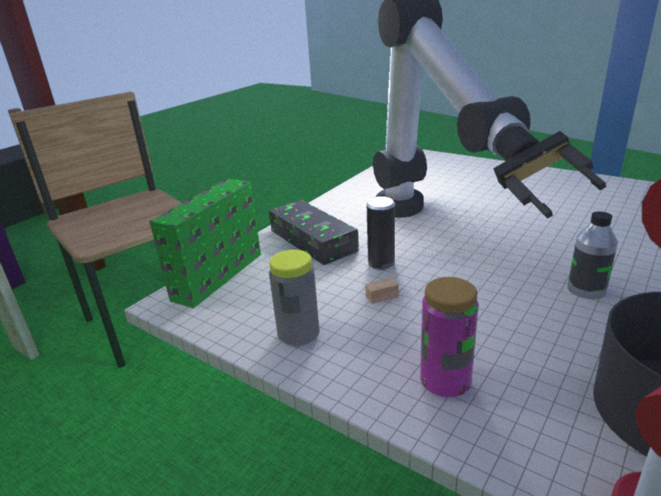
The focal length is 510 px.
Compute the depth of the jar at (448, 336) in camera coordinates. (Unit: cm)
62.5
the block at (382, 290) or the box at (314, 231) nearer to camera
block
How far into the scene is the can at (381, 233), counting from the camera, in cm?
93.8
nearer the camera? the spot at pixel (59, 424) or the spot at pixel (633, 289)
spot at pixel (633, 289)
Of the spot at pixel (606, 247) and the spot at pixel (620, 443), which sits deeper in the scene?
spot at pixel (606, 247)
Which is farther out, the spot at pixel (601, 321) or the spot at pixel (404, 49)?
spot at pixel (404, 49)
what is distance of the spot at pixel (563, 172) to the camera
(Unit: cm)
137.3
